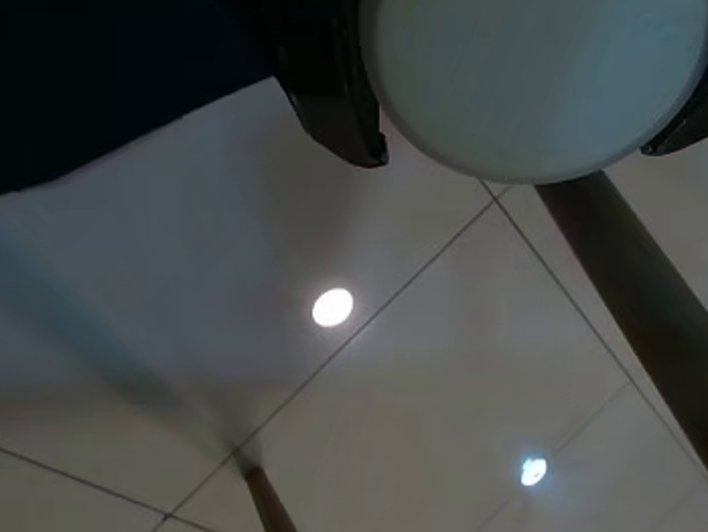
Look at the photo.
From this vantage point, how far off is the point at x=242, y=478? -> 1.086 metres
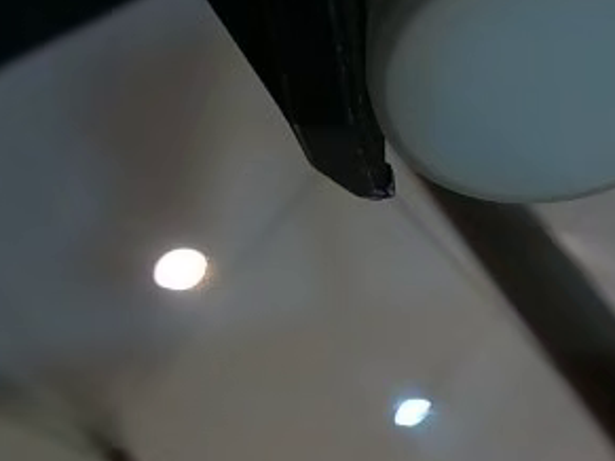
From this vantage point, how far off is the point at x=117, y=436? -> 1.052 metres
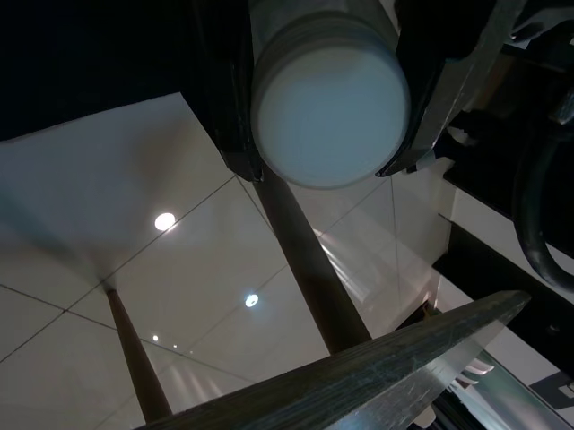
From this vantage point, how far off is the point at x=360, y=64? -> 0.066 metres
